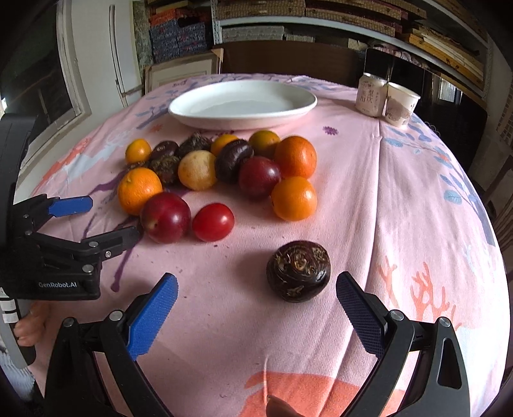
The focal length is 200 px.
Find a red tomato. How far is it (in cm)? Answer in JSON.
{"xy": [213, 221], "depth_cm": 13.8}
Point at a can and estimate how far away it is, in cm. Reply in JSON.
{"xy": [370, 96], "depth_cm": 29.3}
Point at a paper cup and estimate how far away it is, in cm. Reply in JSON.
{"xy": [401, 104], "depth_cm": 25.7}
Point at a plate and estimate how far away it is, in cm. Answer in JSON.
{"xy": [242, 103], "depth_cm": 33.8}
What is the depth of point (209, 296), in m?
0.123
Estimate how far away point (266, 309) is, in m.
0.116
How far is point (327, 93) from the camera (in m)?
0.404
